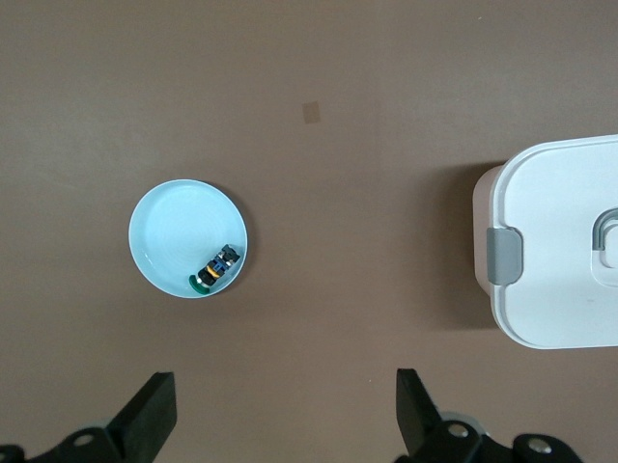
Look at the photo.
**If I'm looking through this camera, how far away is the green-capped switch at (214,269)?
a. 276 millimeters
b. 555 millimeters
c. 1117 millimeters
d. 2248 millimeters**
b

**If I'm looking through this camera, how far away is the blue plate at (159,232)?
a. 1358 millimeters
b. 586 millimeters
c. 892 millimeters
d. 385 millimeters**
b

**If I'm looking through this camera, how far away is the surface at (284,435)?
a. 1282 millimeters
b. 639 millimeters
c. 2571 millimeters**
b

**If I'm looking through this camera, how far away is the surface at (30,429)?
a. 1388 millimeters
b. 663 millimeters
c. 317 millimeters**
b

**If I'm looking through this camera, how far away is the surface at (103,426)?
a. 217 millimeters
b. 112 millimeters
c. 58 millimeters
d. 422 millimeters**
b

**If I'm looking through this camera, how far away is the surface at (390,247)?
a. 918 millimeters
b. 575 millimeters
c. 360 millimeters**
b

